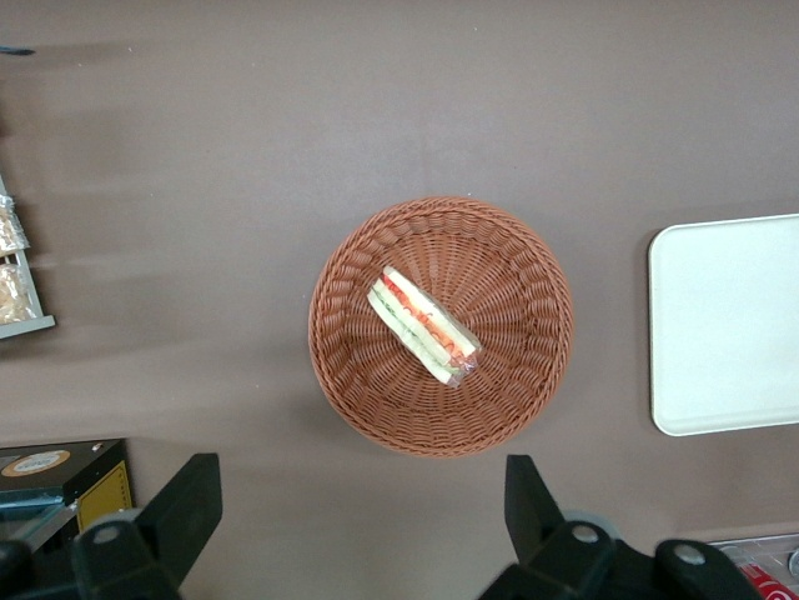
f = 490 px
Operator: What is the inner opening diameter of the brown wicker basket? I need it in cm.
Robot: 27.4
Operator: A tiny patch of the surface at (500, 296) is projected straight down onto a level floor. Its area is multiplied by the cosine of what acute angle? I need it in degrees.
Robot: 1
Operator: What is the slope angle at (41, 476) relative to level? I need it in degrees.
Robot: 87
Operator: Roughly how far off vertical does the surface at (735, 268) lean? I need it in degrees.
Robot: 90
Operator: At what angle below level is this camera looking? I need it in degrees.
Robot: 83
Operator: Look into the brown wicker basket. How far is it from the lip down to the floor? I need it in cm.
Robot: 4.5
